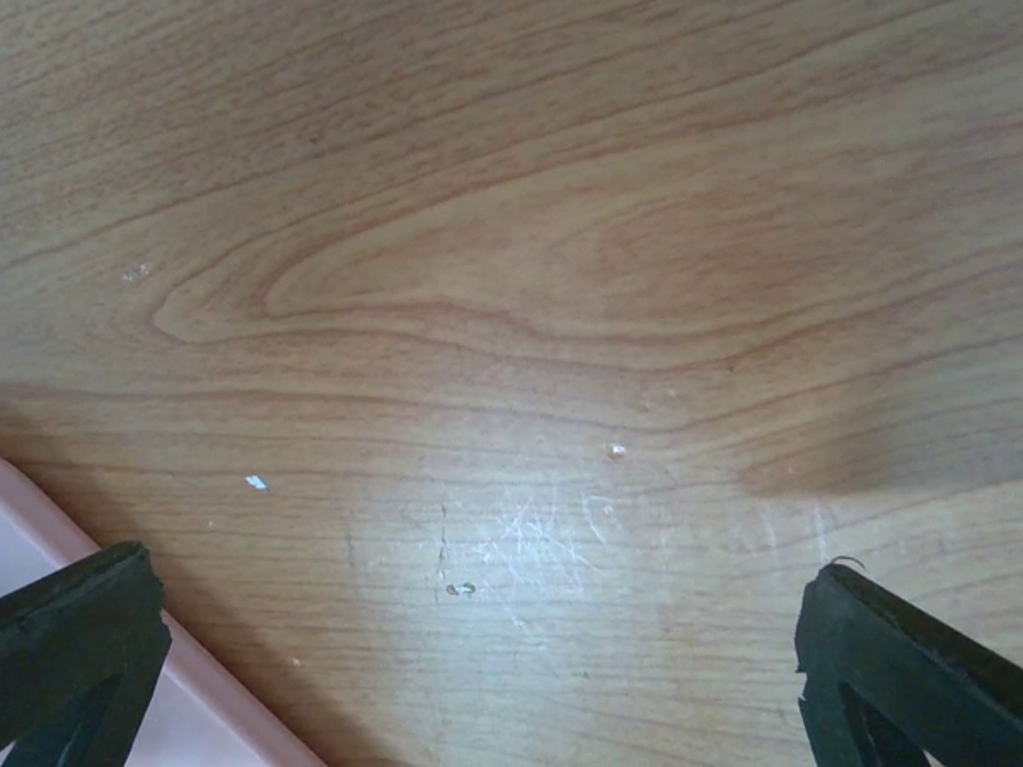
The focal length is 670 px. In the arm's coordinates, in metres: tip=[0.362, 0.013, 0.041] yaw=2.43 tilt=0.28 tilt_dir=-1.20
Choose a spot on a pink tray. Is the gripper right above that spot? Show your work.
Pink tray: pixel (2, 536)
Going straight down, the gripper lands at: (527, 490)
Gap right in the picture ≈ -0.109 m
Gap up in the picture ≈ -0.019 m
Picture right, in the arm's axes = (cos(yaw), sin(yaw)) = (cos(2.43), sin(2.43)) = (-0.757, 0.653)
Picture up, in the arm's axes = (-sin(yaw), cos(yaw)) = (-0.653, -0.757)
Move = gap right * picture right + gap up * picture up = -0.109 * (-0.757, 0.653) + (-0.019) * (-0.653, -0.757) = (0.095, -0.057) m
Goal = tip + move = (0.362, 0.013) + (0.095, -0.057) = (0.457, -0.044) m
Distance to move = sqrt(0.095^2 + (-0.057)^2) = 0.111 m
Lined up (within 0.02 m)? 0.111 >= 0.02, so no
